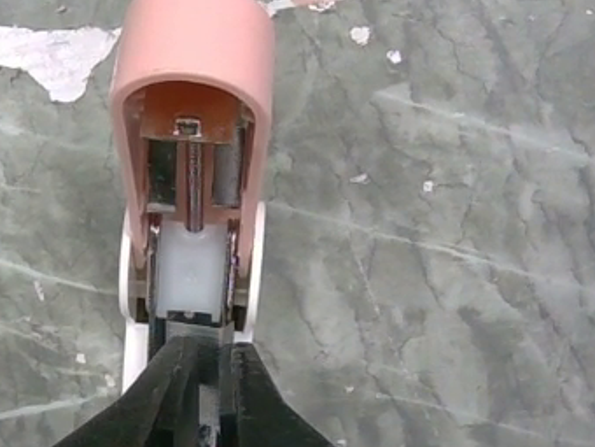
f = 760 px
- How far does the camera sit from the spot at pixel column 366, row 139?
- Approximately 17 cm.
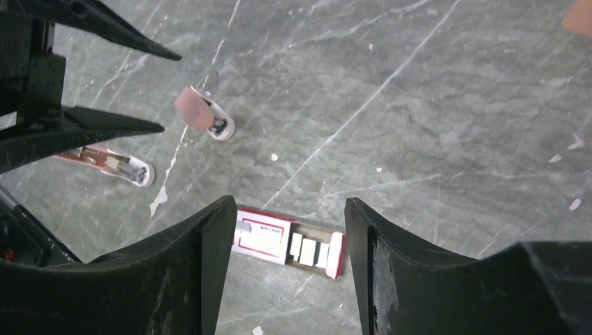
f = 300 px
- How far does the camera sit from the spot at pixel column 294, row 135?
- Approximately 28 cm.
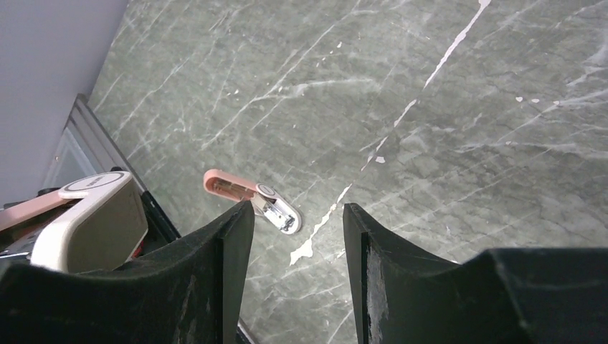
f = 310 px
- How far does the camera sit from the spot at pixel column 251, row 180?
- Approximately 38 cm.
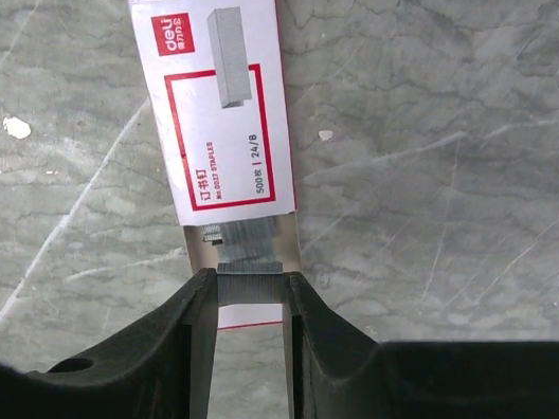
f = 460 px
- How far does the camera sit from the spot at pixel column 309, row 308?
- Approximately 10 cm.
